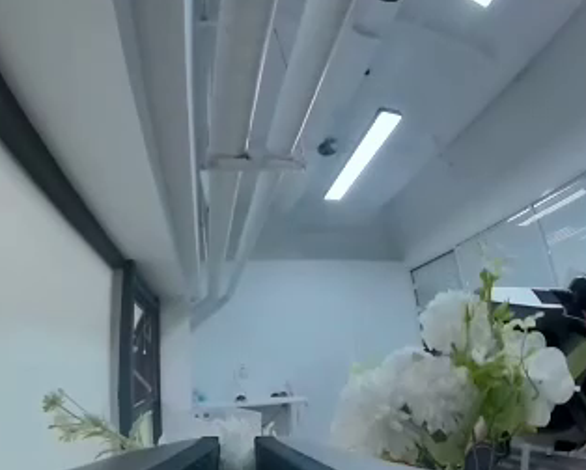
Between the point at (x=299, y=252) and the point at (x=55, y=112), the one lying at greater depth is the point at (x=299, y=252).
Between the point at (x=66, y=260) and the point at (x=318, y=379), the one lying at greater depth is the point at (x=318, y=379).
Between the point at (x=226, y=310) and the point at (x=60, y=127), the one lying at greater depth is the point at (x=226, y=310).
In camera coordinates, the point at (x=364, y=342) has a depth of 3.33 m.
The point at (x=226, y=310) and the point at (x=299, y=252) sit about 1.21 m from each other.
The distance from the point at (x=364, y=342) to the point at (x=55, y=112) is 3.55 m.
